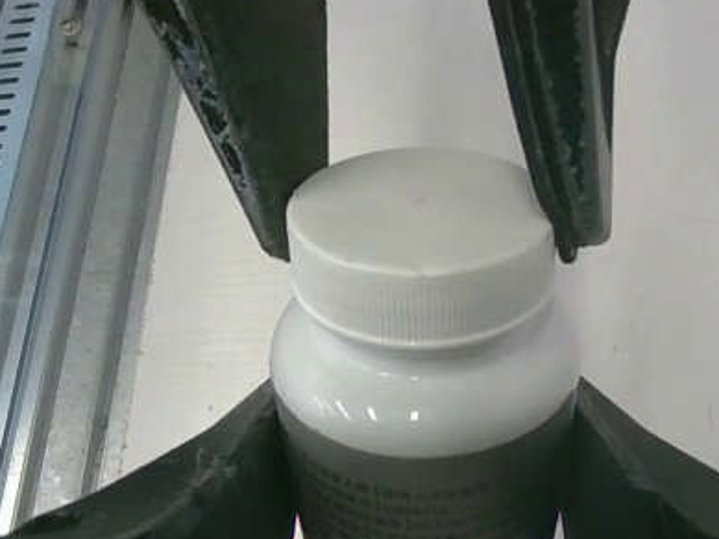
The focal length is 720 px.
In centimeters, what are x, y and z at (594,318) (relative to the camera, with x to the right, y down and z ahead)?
(10.8, 2.3, 32.2)

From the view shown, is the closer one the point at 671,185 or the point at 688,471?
the point at 688,471

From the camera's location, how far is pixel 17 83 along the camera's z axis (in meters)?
0.446

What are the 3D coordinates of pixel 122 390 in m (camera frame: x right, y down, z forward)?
(-0.113, 0.059, 0.358)

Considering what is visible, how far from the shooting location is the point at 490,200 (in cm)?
10.3

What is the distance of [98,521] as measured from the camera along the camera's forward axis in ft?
0.251

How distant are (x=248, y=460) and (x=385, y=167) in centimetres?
4.8

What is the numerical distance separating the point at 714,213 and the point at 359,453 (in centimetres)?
28.9

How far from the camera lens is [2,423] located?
36.5 centimetres

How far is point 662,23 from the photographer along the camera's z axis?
1.231 feet

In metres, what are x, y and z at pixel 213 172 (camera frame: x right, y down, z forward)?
(-0.076, -0.050, 0.392)

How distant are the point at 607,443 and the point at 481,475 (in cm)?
1.9

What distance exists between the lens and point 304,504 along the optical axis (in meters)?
0.120

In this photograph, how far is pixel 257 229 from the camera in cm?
11.3

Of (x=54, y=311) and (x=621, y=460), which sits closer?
(x=621, y=460)

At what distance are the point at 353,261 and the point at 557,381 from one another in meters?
0.036

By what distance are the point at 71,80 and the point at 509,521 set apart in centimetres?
41.0

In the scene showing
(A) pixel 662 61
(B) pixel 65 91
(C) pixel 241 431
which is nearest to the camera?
(C) pixel 241 431

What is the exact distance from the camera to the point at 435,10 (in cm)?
40.5

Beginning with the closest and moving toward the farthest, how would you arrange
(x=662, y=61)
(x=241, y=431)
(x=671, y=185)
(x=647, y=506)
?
1. (x=647, y=506)
2. (x=241, y=431)
3. (x=671, y=185)
4. (x=662, y=61)

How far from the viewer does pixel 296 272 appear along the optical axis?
103 mm

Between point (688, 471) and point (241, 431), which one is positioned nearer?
point (688, 471)

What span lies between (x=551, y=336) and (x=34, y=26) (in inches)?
17.66
